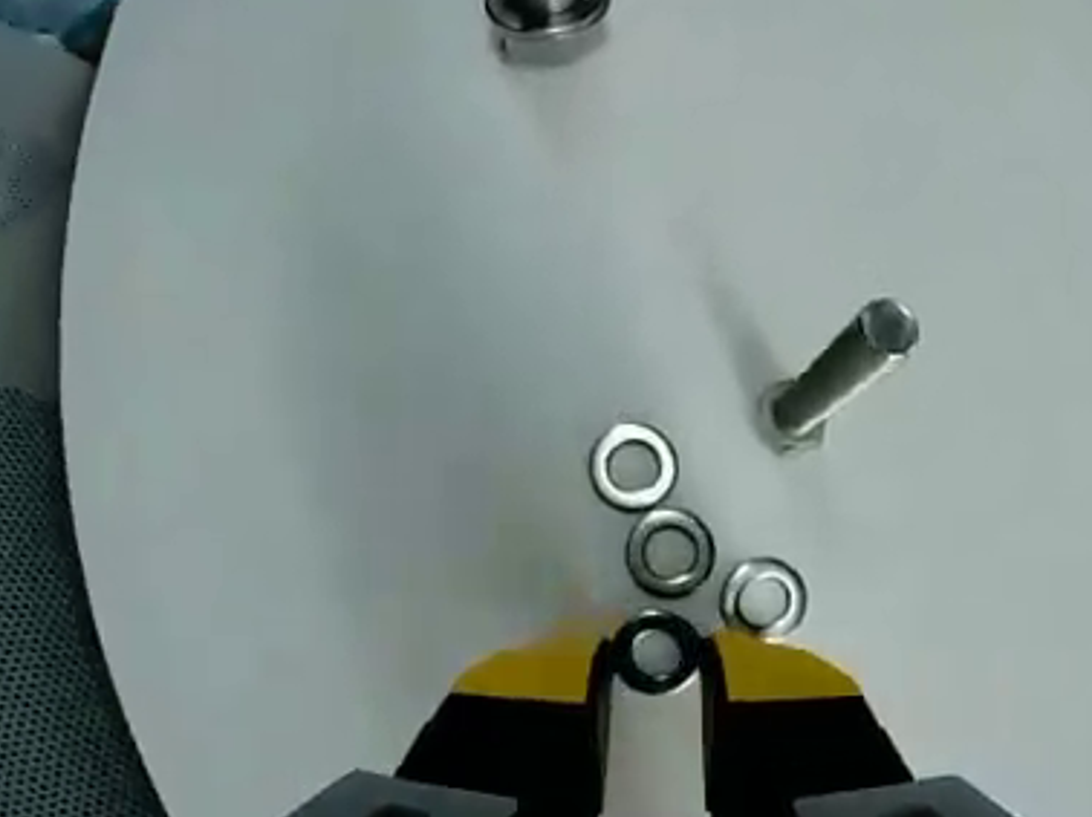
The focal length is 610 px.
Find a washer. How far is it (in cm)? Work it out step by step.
Pixel: (628, 431)
Opposite edges: (590, 466), (677, 466)
Apparent span = 677 - 590 = 87 px
Real span ~ 1.9 cm
Depth = focal length * real span / apparent span = 610 * 1.9 / 87 = 13.3 cm
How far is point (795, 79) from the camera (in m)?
0.166
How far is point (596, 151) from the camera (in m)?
0.157
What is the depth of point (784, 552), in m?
0.129
